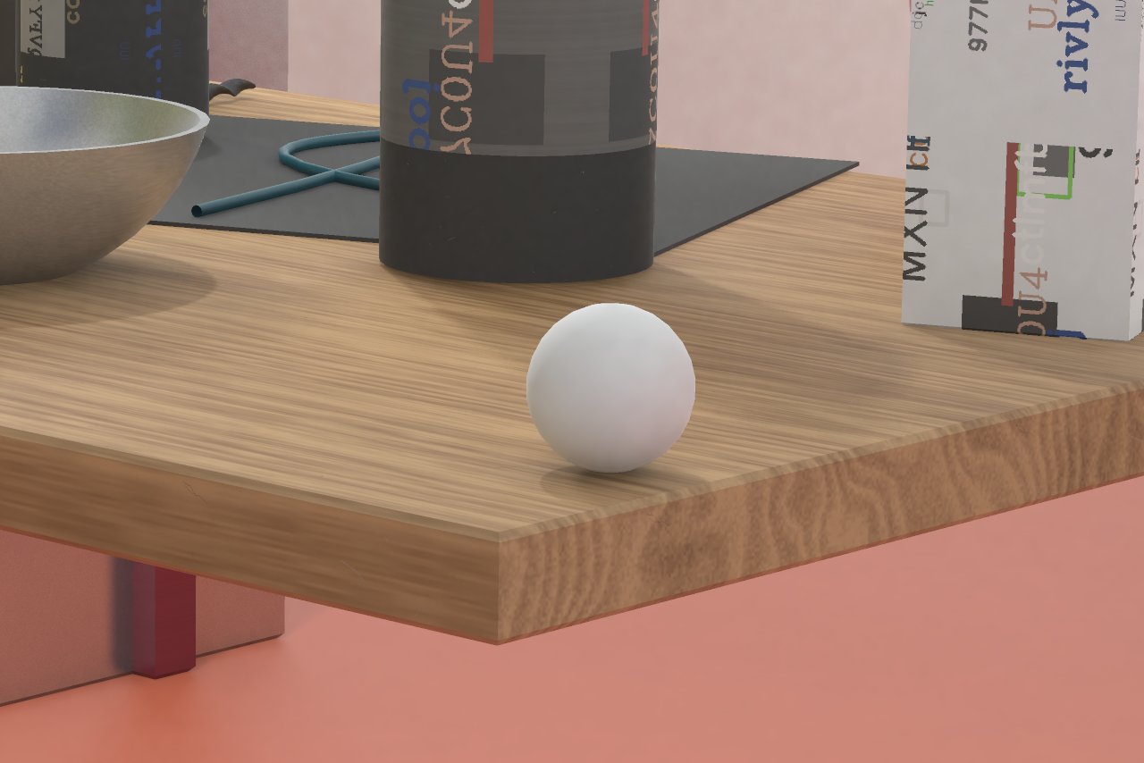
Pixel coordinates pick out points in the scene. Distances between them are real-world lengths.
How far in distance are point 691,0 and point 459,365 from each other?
3803 millimetres

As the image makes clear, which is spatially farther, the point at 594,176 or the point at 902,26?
the point at 902,26

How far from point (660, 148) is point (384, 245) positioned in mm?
278

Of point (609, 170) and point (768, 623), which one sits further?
point (768, 623)

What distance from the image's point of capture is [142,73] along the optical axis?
177.0 cm

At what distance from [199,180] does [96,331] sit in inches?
11.17

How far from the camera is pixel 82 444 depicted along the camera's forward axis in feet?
4.202

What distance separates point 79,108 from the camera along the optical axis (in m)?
1.595

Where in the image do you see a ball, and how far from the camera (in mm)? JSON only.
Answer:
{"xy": [610, 388], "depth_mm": 1233}

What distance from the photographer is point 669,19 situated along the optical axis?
5.181 meters

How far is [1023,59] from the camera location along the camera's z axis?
1442mm

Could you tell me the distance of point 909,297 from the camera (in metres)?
1.467

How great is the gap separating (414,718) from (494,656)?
195 mm

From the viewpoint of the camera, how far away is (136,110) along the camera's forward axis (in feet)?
5.194

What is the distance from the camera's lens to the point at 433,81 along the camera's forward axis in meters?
1.517

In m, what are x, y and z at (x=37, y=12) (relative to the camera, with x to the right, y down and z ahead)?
(-0.194, -0.134, 1.773)

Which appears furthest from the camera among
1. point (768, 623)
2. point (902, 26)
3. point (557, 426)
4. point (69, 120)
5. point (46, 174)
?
point (902, 26)

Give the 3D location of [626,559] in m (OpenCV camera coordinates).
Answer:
(0.014, 0.045, 1.223)
